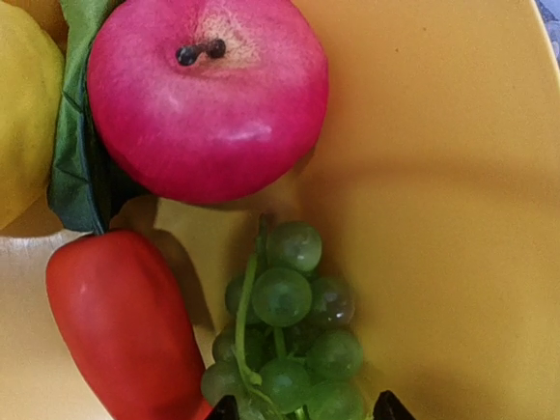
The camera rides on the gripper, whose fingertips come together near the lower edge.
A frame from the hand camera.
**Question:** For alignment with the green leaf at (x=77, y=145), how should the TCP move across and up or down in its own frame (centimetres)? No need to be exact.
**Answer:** 7 to the left and 8 up

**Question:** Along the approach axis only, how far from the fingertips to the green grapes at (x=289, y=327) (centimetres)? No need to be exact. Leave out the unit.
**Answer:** 2

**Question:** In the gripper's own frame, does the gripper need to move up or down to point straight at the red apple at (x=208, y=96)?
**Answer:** up

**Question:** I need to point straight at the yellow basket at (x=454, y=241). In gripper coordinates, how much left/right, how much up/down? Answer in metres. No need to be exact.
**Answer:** 0.03 to the right and 0.05 up

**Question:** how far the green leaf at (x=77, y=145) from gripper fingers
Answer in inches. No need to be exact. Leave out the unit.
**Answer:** 4

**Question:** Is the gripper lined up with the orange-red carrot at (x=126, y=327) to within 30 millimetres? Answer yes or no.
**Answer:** No

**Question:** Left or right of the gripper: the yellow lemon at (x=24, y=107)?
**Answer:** left

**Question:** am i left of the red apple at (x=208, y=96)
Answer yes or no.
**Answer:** No

